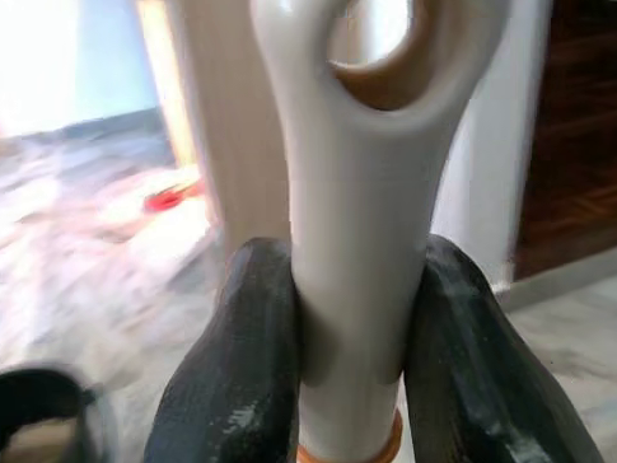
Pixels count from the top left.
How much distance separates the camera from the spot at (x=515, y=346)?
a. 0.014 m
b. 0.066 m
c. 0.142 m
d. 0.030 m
b
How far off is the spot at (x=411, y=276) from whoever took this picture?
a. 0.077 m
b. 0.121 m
a
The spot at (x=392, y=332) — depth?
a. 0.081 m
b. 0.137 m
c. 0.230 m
a
